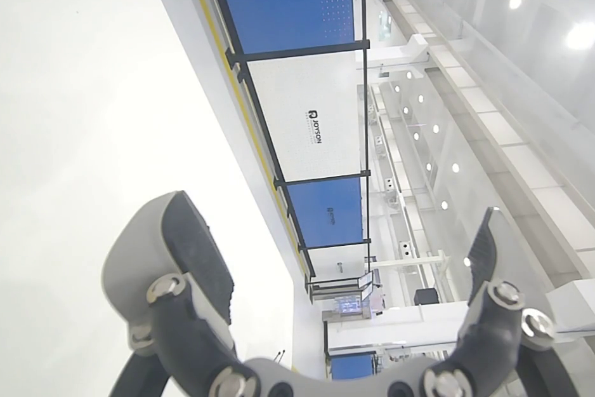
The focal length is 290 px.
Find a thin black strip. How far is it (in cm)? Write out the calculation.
Location: (355, 45)
Opposite edges: (235, 60), (370, 43)
Size in the image = sqrt((370 - 235)**2 + (60 - 43)**2) = 136 px
Actual size ~ 98.6 cm
Depth = focal length * actual size / size in the image = 290 * 98.6 / 136 = 210.2 cm
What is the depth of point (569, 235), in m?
2.951
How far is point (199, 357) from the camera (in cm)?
6.8
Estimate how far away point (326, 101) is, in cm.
230.3
